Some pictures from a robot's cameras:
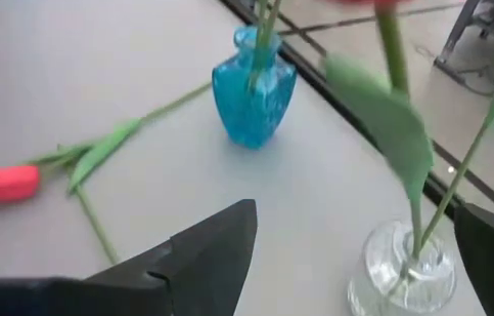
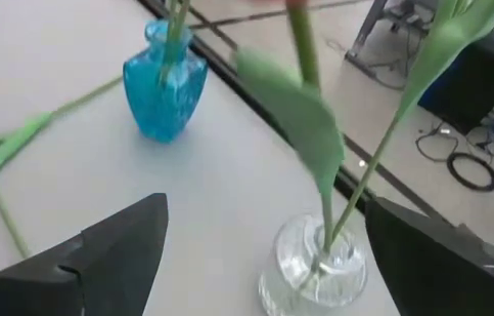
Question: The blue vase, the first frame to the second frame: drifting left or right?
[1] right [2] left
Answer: 2

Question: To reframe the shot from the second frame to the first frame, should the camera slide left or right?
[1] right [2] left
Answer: 2

